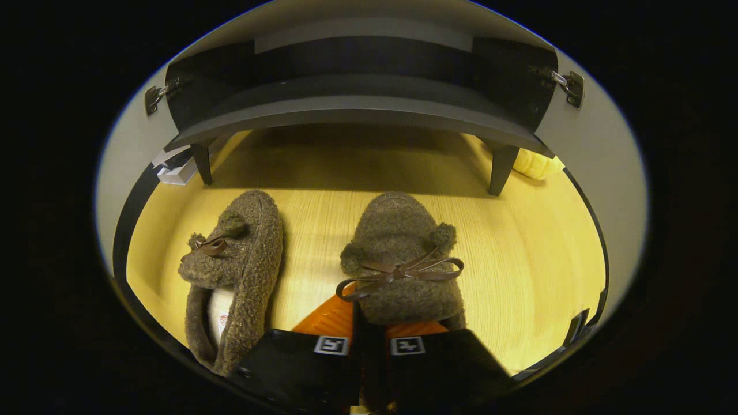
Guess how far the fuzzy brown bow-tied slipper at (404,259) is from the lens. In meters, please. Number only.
0.111
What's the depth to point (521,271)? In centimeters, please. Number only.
15.5
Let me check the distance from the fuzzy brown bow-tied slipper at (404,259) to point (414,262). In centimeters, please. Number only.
0.7
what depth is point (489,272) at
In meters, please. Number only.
0.158
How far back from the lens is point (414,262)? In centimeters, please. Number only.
10.7
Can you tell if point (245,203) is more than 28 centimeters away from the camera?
no
